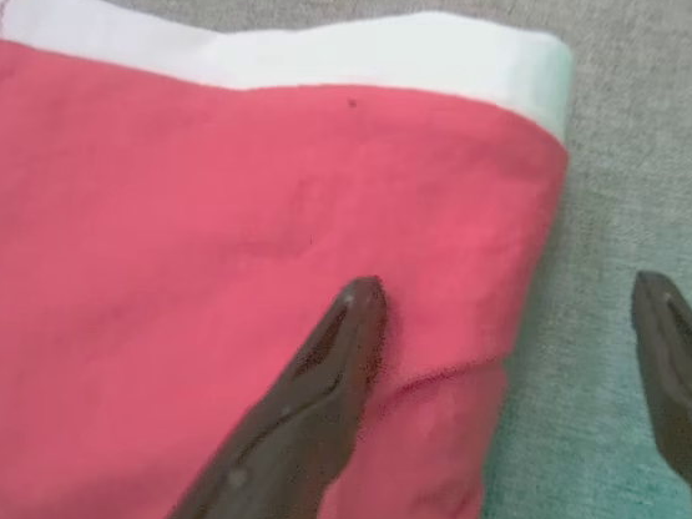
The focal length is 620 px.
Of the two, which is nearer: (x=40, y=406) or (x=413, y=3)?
(x=40, y=406)

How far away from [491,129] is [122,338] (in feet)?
0.253

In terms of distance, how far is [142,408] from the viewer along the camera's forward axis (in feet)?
0.388

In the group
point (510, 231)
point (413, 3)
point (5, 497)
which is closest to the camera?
point (510, 231)

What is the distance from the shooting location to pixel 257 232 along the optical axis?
120 millimetres

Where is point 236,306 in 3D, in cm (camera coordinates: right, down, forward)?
(-1.9, 0.8, 11.8)

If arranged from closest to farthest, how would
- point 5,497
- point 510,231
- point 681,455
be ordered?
point 681,455 → point 510,231 → point 5,497

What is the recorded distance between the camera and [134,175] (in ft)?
0.445

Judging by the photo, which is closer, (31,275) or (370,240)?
(370,240)

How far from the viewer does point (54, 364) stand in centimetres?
12.8

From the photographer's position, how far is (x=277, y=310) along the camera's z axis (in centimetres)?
11.5

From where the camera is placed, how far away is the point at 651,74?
13.4 centimetres

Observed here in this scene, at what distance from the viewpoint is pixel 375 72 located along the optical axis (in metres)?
0.120

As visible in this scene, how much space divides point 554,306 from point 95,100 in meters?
0.108

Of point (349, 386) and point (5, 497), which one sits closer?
point (349, 386)

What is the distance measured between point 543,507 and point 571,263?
51 millimetres

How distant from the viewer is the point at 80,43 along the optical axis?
15.2 centimetres

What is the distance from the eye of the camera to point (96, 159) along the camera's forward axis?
141 millimetres

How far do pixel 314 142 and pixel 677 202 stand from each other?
3.08 inches

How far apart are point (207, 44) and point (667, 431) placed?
12.1cm

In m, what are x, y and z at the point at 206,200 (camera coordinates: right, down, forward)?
(-0.026, -0.011, 0.126)

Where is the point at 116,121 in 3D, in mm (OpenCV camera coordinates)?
(-47, -29, 142)
